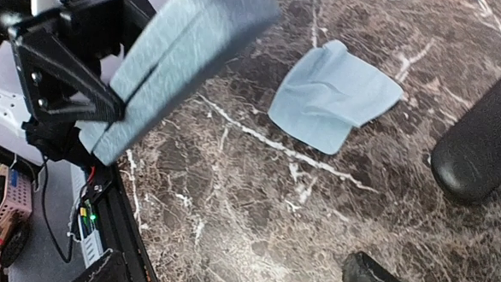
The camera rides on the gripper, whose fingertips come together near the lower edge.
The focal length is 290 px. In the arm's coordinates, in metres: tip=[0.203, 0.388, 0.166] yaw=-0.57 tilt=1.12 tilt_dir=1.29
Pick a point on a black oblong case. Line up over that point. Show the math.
Black oblong case: at (480, 143)
Where the gripper would land: (334, 279)
Error right in the image: about 0.138 m
Error up in the image: about 0.070 m
Image right, in the arm's axes = (cos(yaw), sin(yaw)) = (cos(-0.57), sin(-0.57)) = (0.842, -0.540)
Image up, in the arm's axes = (-sin(yaw), cos(yaw)) = (0.540, 0.842)
Move = error right * image right + error up * image up = 0.138 * (0.842, -0.540) + 0.070 * (0.540, 0.842) = (0.154, -0.016) m
Target = tip + move = (0.203, 0.388) + (0.154, -0.016) = (0.357, 0.372) m
Distance to move = sqrt(0.154^2 + (-0.016)^2) = 0.155 m
Lined up before moving (within 0.02 m)? 0.155 >= 0.02, so no
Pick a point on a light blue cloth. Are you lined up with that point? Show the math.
Light blue cloth: at (334, 96)
Where the gripper would land: (334, 279)
Error right in the image: about 0.030 m
Error up in the image: about 0.171 m
Image right, in the arm's axes = (cos(yaw), sin(yaw)) = (cos(-0.57), sin(-0.57)) = (0.842, -0.540)
Image up, in the arm's axes = (-sin(yaw), cos(yaw)) = (0.540, 0.842)
Move = error right * image right + error up * image up = 0.030 * (0.842, -0.540) + 0.171 * (0.540, 0.842) = (0.118, 0.128) m
Target = tip + move = (0.203, 0.388) + (0.118, 0.128) = (0.321, 0.516) m
Distance to move = sqrt(0.118^2 + 0.128^2) = 0.174 m
Lined up (within 0.02 m)? 0.174 >= 0.02, so no
